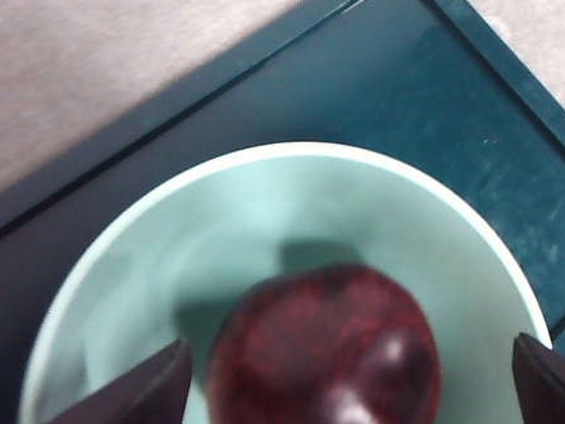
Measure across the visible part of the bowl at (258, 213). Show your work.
Actual size: about 12.1 cm
Edge pixels: (40, 331), (546, 331)
Size in pixels = 546 - 40 = 506 px
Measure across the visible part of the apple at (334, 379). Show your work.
Actual size: about 5.8 cm
Edge pixels: (210, 405), (437, 359)
Size in pixels = sqrt((437 - 210)^2 + (405 - 359)^2) = 232 px
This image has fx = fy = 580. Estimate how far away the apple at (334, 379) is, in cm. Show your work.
Depth = focal length * actual size / size in pixels = 580 * 5.8 / 232 = 14.5 cm
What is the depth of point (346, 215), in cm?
17.4
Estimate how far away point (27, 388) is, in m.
0.123
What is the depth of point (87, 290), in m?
0.133
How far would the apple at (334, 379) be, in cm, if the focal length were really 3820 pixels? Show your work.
Depth = focal length * actual size / size in pixels = 3820 * 5.8 / 232 = 95.5 cm
